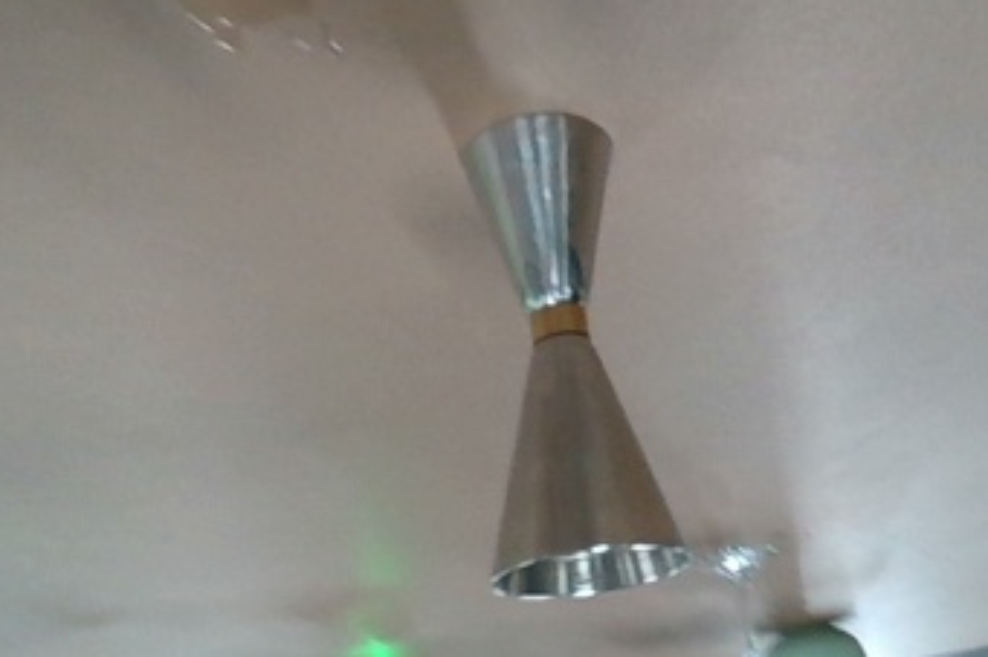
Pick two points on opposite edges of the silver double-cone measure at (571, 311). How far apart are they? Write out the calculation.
Actual size ≈ 12.2 cm
Edge pixels: (557, 115), (592, 594)
Size in pixels = √((592 - 557)² + (594 - 115)²) = 480 px
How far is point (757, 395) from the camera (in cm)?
51.7
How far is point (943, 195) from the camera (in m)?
0.362
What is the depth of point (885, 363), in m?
0.504
